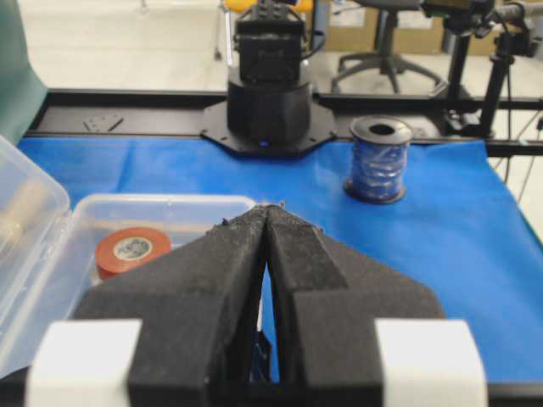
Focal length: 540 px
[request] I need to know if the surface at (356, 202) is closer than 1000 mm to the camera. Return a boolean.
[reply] true
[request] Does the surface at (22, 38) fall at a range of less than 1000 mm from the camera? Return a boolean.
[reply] true
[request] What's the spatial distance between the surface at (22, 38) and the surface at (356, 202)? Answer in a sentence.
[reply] From the surface at (22, 38) to the surface at (356, 202) it is 494 mm.
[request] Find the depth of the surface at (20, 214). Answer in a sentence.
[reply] By my estimate, the surface at (20, 214) is 465 mm from the camera.
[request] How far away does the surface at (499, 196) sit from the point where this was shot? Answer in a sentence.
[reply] The estimated depth of the surface at (499, 196) from the camera is 644 mm.
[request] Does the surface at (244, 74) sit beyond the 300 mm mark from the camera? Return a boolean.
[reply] true
